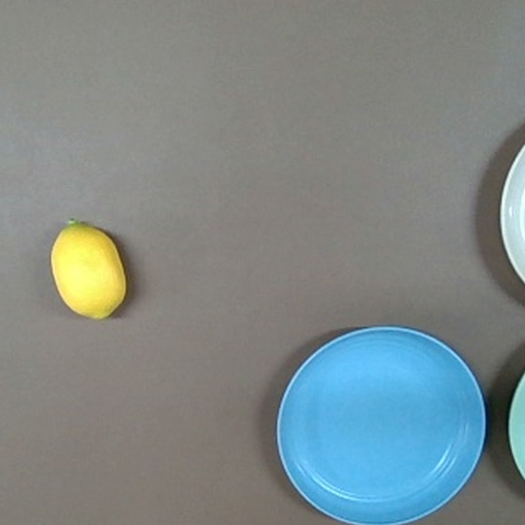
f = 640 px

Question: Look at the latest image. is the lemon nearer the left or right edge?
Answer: left

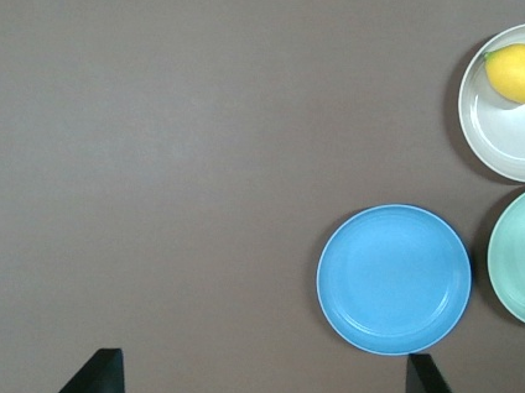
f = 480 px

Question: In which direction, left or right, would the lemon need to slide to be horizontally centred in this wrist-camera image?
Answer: left

